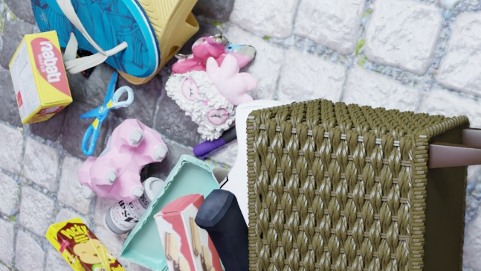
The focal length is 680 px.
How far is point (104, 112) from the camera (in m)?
0.916
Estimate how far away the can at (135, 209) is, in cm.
94.4
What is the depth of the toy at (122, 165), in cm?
91.8
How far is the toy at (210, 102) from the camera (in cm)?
79.9
